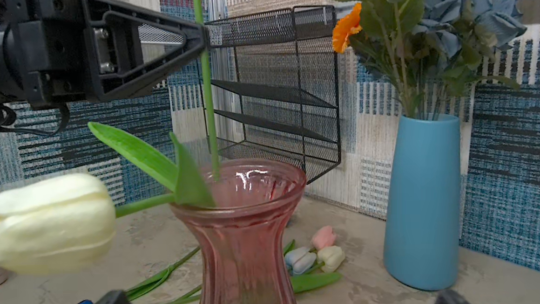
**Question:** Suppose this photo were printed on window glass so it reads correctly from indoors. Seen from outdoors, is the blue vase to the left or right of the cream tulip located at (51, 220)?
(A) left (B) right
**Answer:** A

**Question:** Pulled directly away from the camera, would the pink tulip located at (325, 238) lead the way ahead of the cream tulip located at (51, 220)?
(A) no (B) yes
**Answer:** B

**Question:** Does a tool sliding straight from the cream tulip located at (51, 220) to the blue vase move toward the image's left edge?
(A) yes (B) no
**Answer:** B

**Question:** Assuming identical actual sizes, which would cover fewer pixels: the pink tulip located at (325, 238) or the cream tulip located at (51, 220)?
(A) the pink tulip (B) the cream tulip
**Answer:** A

